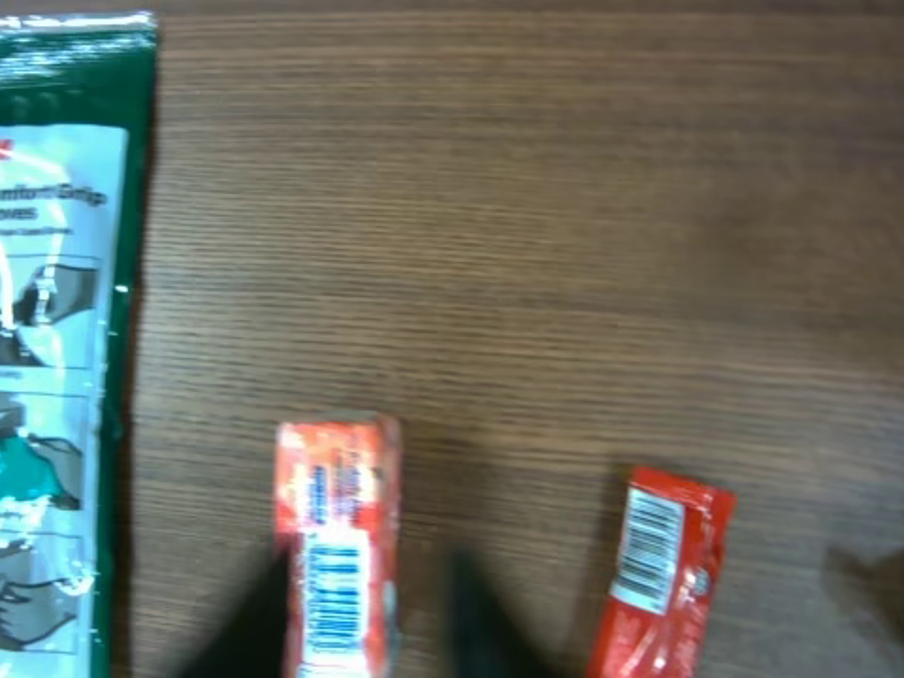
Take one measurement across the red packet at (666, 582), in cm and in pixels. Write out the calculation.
True span ≈ 2.7 cm
Edge pixels: (618, 572), (710, 592)
Span in pixels = √((710 − 618)² + (592 − 572)²) = 94 px
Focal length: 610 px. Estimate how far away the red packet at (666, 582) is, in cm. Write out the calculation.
Depth = focal length × true span ÷ span in pixels = 610 × 2.7 ÷ 94 = 17.5 cm
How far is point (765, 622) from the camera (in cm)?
18.3
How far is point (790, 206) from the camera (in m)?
0.190
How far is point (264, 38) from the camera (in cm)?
21.8
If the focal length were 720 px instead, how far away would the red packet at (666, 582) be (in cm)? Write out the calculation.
Depth = focal length × true span ÷ span in pixels = 720 × 2.7 ÷ 94 = 20.7 cm
